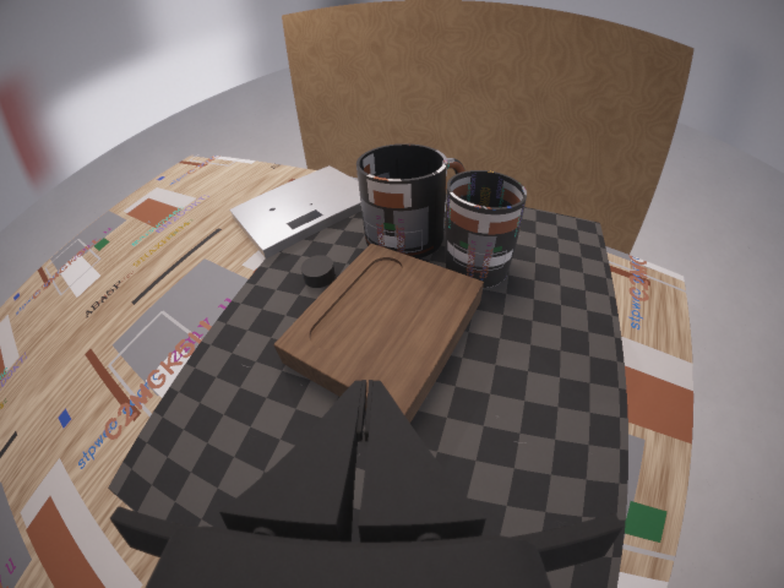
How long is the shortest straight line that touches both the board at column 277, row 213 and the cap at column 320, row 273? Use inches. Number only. 1.8
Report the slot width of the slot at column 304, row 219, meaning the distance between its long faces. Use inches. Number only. 0.7
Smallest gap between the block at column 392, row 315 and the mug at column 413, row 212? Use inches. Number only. 0.4
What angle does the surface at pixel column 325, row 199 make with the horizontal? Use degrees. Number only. 0
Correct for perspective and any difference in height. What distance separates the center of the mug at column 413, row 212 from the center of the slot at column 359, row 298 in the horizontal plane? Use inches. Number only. 4.3
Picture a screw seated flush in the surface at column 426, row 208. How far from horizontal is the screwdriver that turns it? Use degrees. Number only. 0
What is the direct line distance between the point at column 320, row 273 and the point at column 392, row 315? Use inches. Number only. 3.3
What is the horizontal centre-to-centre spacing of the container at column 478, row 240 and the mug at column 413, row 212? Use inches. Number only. 3.1
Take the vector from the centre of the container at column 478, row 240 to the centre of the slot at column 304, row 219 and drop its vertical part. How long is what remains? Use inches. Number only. 7.0
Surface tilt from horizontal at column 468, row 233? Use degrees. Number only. 89
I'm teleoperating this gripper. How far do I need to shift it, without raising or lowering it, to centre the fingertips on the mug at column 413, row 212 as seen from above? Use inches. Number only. 8.0
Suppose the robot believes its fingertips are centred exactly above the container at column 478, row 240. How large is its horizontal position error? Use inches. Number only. 6.9
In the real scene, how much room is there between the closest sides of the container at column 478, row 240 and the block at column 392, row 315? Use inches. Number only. 0.4
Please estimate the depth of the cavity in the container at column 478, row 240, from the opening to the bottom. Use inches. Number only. 3.0
